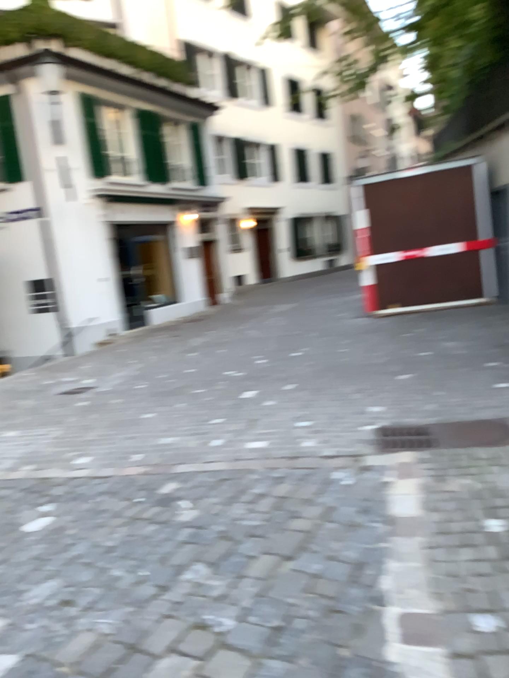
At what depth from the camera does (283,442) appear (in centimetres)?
417

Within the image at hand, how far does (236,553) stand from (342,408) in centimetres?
231

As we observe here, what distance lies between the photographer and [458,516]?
2756mm

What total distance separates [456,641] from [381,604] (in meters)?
0.31

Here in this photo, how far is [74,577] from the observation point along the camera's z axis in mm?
2623

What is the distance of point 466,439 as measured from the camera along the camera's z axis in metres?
3.77

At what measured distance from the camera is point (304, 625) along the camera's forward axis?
2.10 meters

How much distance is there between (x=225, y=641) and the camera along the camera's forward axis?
6.76 feet

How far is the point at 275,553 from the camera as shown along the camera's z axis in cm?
262

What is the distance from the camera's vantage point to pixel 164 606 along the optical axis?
2.30m

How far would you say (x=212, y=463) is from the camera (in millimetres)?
3928

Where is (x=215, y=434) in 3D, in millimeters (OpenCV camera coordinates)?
(-314, 836, 4547)

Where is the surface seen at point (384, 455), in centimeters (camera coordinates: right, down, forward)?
(86, 82, 368)

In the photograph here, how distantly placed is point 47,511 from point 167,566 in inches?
47.5

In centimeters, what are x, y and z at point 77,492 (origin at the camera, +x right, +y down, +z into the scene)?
(-116, 106, 369)

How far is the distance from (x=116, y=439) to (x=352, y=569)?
109 inches
